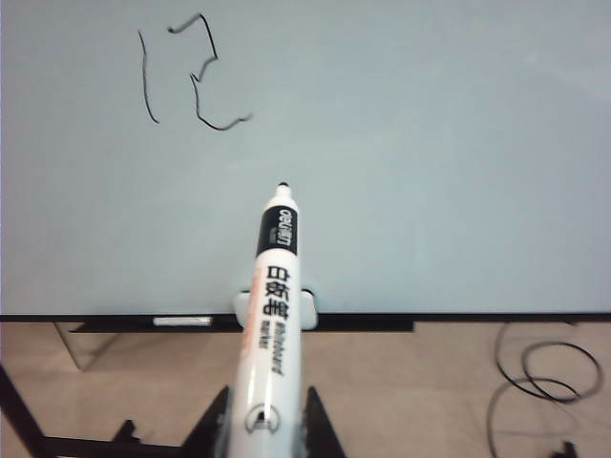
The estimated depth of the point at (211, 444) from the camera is 7.9 cm.
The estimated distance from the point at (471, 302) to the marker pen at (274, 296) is 55.3 cm.
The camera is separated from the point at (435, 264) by 59.9 cm.
